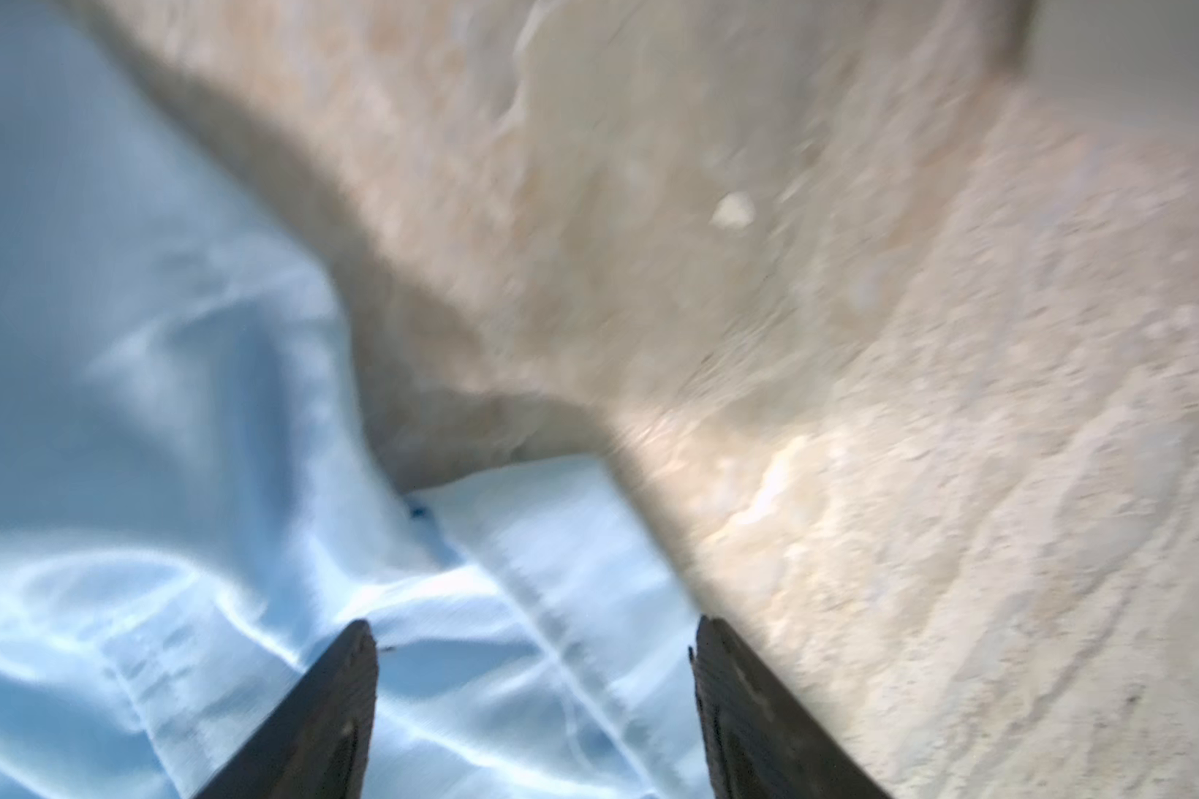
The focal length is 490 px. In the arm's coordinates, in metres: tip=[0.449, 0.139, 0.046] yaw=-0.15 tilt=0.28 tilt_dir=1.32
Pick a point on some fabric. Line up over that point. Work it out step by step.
Fabric: pixel (4, 662)
Where the gripper would land: (523, 550)
Gap right in the picture ≈ -0.124 m
Gap up in the picture ≈ -0.019 m
Picture right, in the arm's axes = (cos(yaw), sin(yaw)) = (cos(-0.15), sin(-0.15)) = (0.989, -0.149)
Picture up, in the arm's axes = (-sin(yaw), cos(yaw)) = (0.149, 0.989)
Move = gap right * picture right + gap up * picture up = -0.124 * (0.989, -0.149) + (-0.019) * (0.149, 0.989) = (-0.125, 0.000) m
Target = tip + move = (0.449, 0.139) + (-0.125, 0.000) = (0.324, 0.139) m
Distance to move = sqrt((-0.125)^2 + 0.000^2) = 0.125 m
Lined up to begin with (within 0.02 m)? 0.125 >= 0.02, so no
